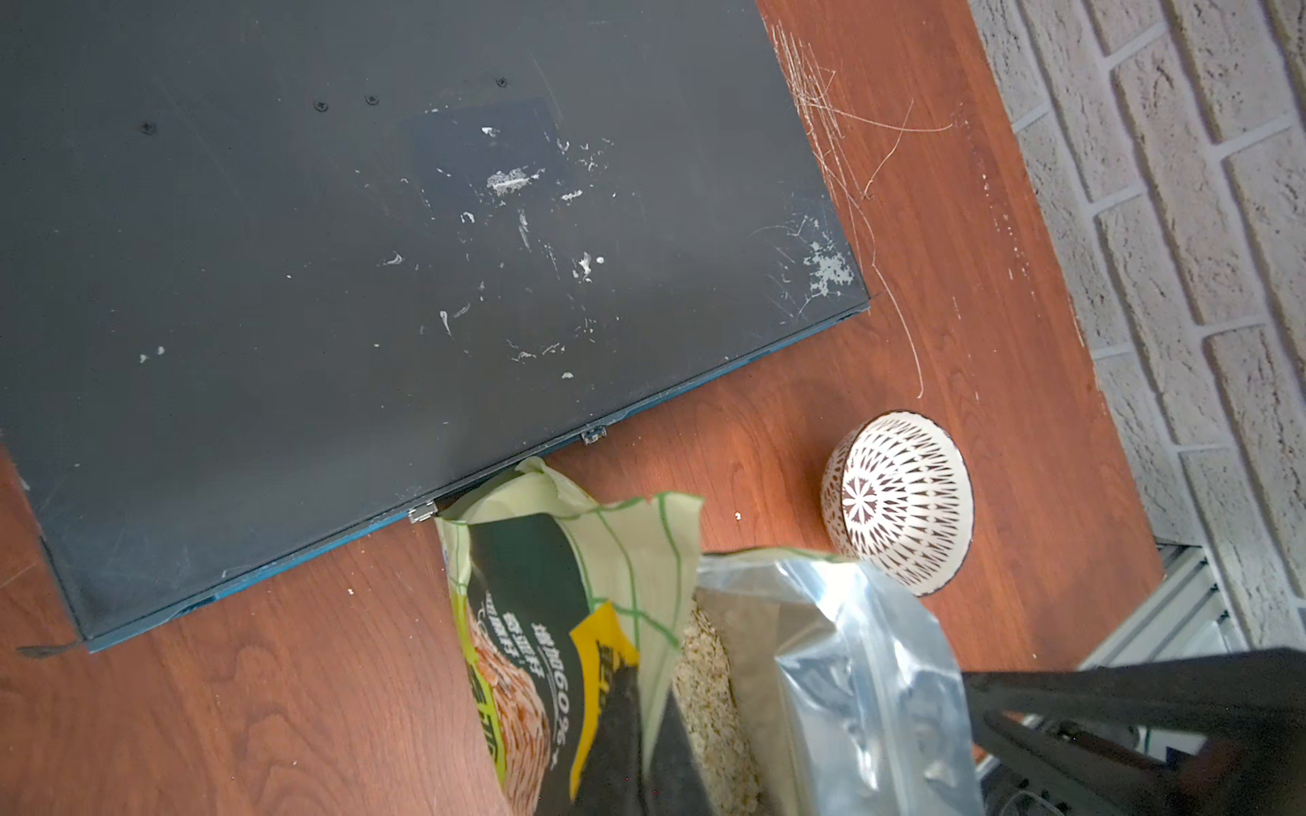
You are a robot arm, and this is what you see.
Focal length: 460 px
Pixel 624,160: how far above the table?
It's 43 millimetres up.
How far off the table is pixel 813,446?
Its height is 0 millimetres.
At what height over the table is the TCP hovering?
The drop is 191 millimetres.
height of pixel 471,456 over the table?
Its height is 42 millimetres.
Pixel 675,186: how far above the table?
It's 42 millimetres up.
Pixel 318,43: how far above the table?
Its height is 46 millimetres.
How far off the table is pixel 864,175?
Its height is 0 millimetres.
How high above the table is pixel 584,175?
Its height is 43 millimetres.
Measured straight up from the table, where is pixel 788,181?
Its height is 43 millimetres.
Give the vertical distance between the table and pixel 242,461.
It's 43 millimetres up.
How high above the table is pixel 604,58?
Its height is 44 millimetres.
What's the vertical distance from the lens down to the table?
It's 287 millimetres up.
